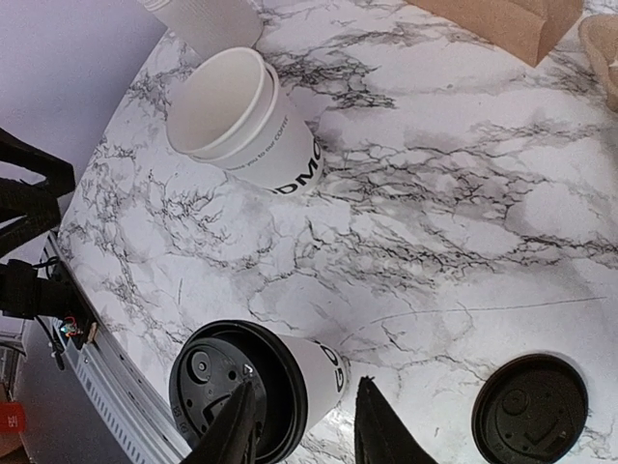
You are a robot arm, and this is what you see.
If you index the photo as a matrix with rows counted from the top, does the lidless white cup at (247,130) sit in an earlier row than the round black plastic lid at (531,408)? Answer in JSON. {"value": "yes"}
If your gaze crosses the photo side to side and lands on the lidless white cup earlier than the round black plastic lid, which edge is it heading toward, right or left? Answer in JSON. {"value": "right"}
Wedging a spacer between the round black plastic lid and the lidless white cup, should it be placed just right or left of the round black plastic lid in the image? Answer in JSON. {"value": "left"}
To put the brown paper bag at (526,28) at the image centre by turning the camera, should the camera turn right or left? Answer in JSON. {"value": "right"}
